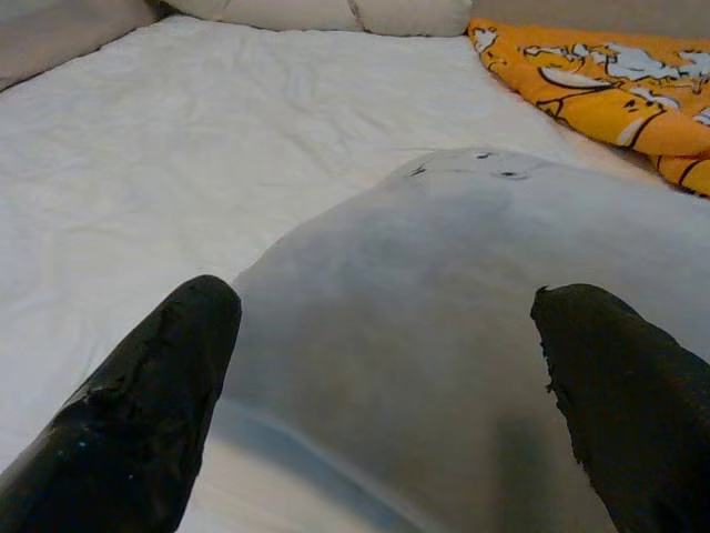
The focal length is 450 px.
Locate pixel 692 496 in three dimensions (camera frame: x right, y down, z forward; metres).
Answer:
(0.044, 0.031, 0.060)

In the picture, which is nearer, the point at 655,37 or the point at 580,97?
the point at 580,97

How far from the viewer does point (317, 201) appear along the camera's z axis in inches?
18.08

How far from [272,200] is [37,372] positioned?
0.808 feet

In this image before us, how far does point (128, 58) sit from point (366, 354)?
0.824 meters

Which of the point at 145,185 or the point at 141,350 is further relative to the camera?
the point at 145,185

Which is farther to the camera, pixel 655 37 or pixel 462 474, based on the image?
pixel 655 37

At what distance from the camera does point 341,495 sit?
0.230m

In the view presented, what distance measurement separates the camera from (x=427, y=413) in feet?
0.469

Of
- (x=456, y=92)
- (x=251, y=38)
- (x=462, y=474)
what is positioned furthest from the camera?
(x=251, y=38)

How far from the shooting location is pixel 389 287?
16.5 cm

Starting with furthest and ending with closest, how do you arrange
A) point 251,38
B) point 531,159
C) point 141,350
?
1. point 251,38
2. point 531,159
3. point 141,350

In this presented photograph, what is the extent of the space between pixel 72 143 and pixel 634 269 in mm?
580

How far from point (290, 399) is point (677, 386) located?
0.422 feet

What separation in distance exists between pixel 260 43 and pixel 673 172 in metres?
0.714

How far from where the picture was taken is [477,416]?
0.136m

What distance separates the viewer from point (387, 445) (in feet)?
0.485

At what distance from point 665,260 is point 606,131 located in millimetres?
523

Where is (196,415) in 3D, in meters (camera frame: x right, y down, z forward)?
(-0.026, 0.025, 0.074)

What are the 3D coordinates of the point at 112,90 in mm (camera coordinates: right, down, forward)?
(-354, -253, 655)

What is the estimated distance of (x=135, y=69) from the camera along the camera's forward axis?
0.733 meters

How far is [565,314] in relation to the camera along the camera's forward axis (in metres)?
0.092

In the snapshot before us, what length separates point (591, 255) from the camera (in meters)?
0.155
